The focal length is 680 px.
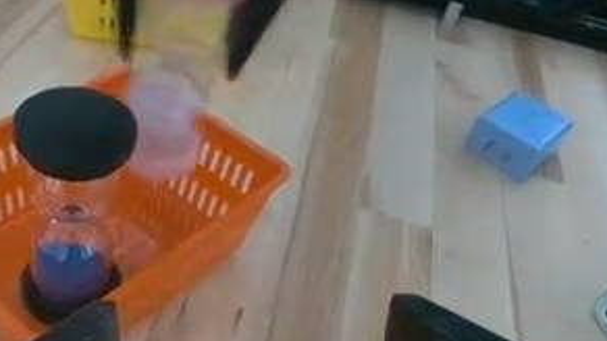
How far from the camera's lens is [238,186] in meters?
0.340

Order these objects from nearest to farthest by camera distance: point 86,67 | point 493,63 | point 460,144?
point 86,67, point 460,144, point 493,63

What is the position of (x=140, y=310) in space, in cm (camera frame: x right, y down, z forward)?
(-7.2, 6.1, 28.5)

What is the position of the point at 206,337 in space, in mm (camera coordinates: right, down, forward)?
(-45, 78, 306)

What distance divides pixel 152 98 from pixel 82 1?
219 mm

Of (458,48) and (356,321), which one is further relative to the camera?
(458,48)

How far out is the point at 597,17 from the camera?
0.654 meters

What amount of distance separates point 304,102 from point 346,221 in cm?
11.4

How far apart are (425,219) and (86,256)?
0.693ft

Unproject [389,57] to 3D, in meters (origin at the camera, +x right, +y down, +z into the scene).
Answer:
(0.065, -0.088, 0.549)

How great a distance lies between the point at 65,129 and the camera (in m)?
0.238

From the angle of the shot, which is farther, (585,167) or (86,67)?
(585,167)

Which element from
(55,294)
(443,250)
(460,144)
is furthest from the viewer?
(460,144)

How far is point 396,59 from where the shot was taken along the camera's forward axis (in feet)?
1.798

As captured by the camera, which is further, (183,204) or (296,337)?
(183,204)

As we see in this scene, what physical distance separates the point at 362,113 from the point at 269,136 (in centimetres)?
7.9

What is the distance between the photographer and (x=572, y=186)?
0.472m

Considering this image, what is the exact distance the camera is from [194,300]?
1.051ft

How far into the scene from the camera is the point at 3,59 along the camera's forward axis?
16.95 inches

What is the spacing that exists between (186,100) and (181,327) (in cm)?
10.8

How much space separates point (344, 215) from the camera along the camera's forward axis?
0.394 meters

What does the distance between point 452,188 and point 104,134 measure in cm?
25.8

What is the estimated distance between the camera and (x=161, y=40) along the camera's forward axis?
0.827ft
